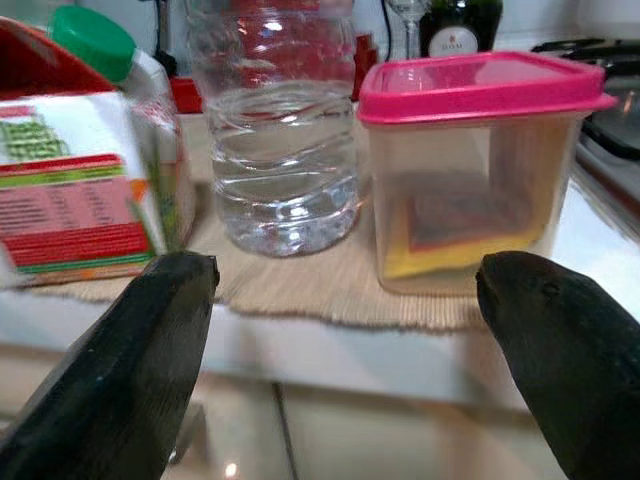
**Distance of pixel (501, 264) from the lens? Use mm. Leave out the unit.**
92

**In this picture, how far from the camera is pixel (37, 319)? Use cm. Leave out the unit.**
16.5

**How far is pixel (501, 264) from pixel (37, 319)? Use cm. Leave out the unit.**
17.5

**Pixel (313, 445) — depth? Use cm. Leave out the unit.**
19.2

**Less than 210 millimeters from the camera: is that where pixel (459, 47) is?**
No

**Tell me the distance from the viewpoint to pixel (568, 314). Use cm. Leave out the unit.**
6.8

